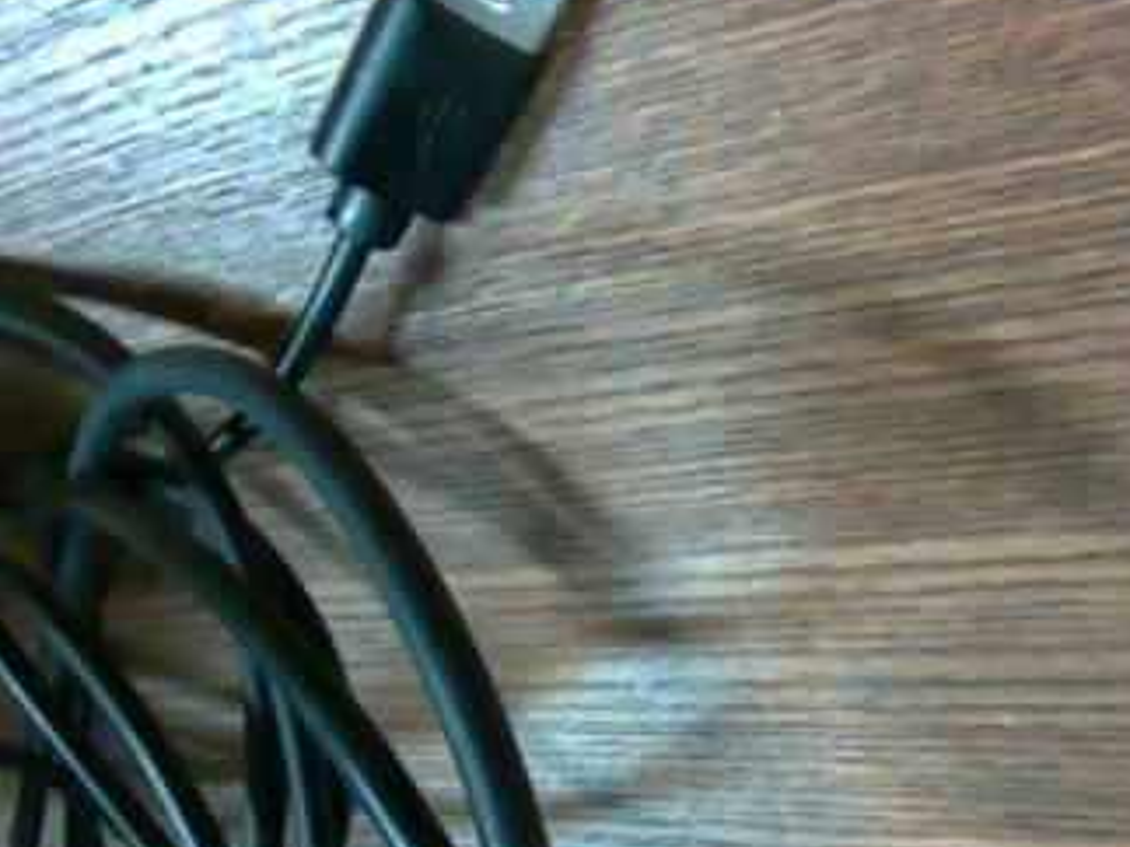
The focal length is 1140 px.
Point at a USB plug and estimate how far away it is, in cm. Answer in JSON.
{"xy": [442, 68], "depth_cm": 9.9}
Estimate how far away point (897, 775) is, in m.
0.123
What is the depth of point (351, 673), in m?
0.146
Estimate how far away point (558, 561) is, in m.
0.126
